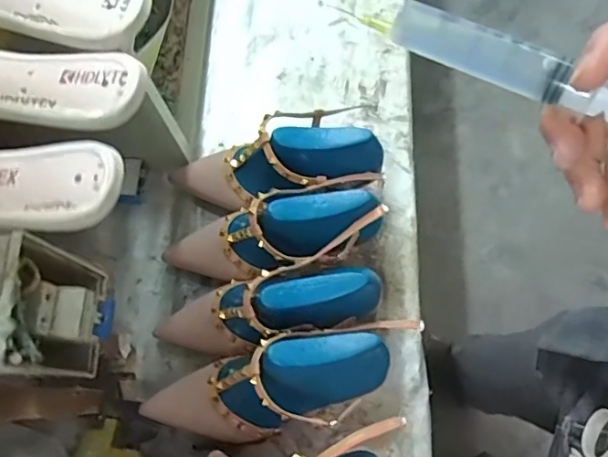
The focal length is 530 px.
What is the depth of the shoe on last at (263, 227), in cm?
58.7
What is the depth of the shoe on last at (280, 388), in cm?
52.5
